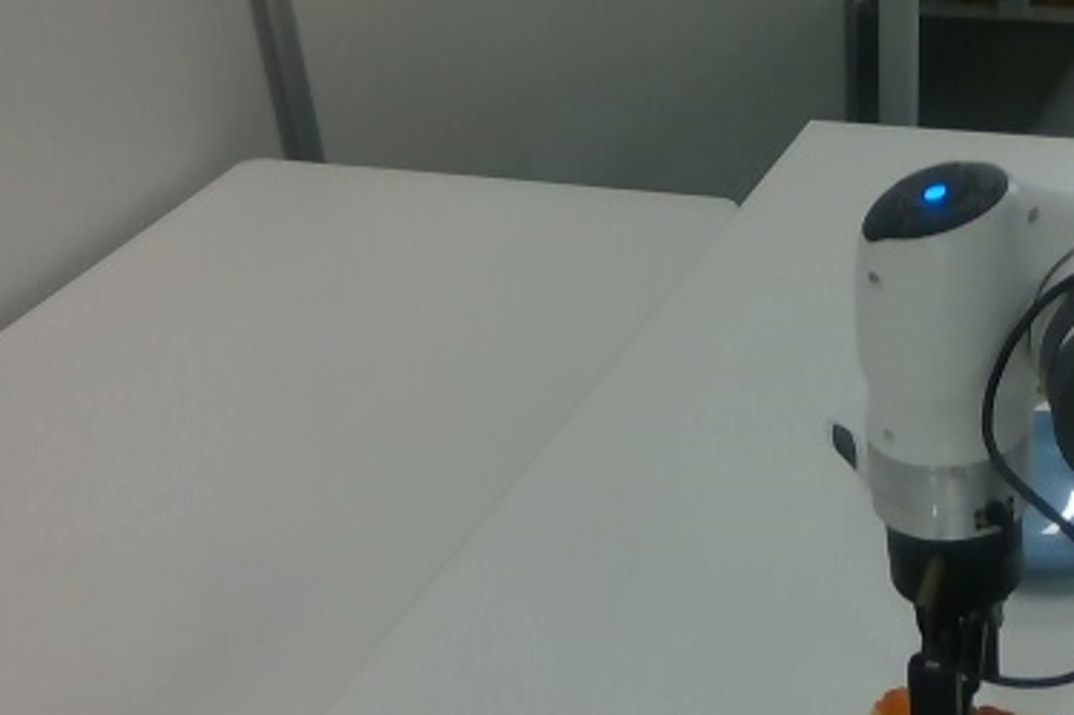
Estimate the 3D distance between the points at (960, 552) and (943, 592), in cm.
2.9
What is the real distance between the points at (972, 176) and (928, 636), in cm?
25.5
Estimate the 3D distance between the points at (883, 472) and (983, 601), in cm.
9.7
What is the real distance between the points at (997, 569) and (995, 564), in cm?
0.4
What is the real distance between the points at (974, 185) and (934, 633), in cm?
25.2
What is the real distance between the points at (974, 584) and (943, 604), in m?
0.021
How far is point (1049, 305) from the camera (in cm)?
83.7
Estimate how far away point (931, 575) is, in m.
0.934
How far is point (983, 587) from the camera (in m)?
0.935
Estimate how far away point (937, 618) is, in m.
0.950
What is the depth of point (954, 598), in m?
0.939
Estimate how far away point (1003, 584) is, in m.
0.941
